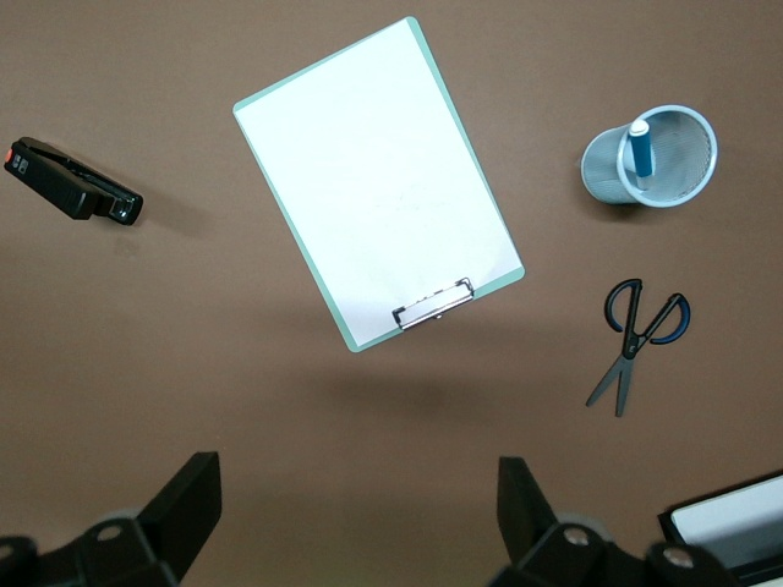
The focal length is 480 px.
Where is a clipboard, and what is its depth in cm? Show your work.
Location: (357, 140)
Opposite edges: (322, 60), (443, 312)
Size in the image = sqrt((443 - 322)^2 + (312 - 60)^2) = 280 px
Real size: about 30.8 cm
Depth = focal length * real size / size in the image = 480 * 30.8 / 280 = 52.8 cm
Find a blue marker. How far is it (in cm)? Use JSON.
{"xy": [640, 129], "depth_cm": 40.5}
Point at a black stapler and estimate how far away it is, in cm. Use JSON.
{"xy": [82, 192], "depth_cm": 45.0}
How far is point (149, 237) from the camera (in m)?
0.545
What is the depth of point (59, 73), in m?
0.520
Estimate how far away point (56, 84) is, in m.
0.522
